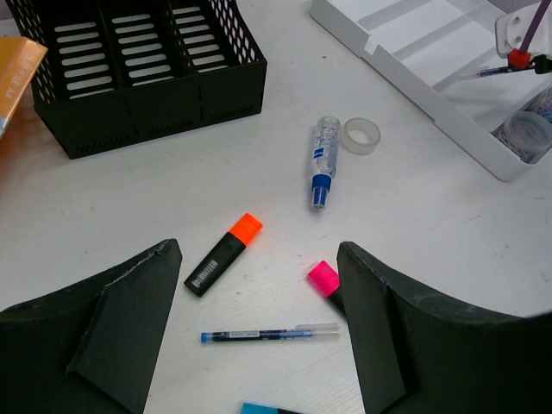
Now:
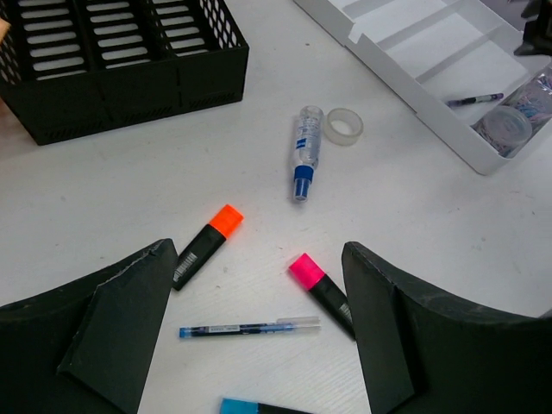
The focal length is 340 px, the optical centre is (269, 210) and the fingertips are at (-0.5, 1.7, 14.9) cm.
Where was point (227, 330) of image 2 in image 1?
[247, 336]
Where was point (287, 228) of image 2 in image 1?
[306, 236]
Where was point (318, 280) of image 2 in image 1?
[337, 287]
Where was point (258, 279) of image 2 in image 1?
[277, 286]
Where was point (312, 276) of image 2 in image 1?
[331, 283]
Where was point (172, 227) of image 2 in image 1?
[193, 235]
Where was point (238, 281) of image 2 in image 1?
[258, 288]
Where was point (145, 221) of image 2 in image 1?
[168, 229]
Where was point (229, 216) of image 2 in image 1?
[249, 224]
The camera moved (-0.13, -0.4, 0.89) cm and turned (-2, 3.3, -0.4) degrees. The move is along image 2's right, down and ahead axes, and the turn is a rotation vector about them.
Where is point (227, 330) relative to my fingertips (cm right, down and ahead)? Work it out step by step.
Match in image 1: (247, 336)
Lens distortion: small
Without the rotation = (247, 336) rotated by (2, -3.3, 0.4) degrees = (227, 323)
Parallax in y = 323 - 330 = -7 px, too small to triangulate
Depth ≈ 32.8 cm
Right of the camera = (x - centre x) · depth / focal length = (227 - 269) · 32.8 / 340 = -4.1 cm
Down from the camera = (y - centre y) · depth / focal length = (330 - 210) · 32.8 / 340 = 11.6 cm
From the fingertips = (right, down, depth) - fingertips = (-4.1, 11.6, 32.8) - (-0.5, 1.7, 14.9) = (-3.6, 9.9, 17.9) cm
Would the fingertips close on that exact spot? no
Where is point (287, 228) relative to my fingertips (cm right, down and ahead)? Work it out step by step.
Match in image 1: (306, 236)
Lens distortion: small
Without the rotation = (306, 236) rotated by (2, -3.3, 0.4) degrees = (286, 224)
Parallax in y = 224 - 228 = -4 px, too small to triangulate
Depth ≈ 39.1 cm
Right of the camera = (x - centre x) · depth / focal length = (287 - 269) · 39.1 / 340 = 2.1 cm
Down from the camera = (y - centre y) · depth / focal length = (228 - 210) · 39.1 / 340 = 2.1 cm
From the fingertips = (right, down, depth) - fingertips = (2.1, 2.1, 39.1) - (-0.5, 1.7, 14.9) = (2.6, 0.4, 24.2) cm
Would the fingertips close on that exact spot? no
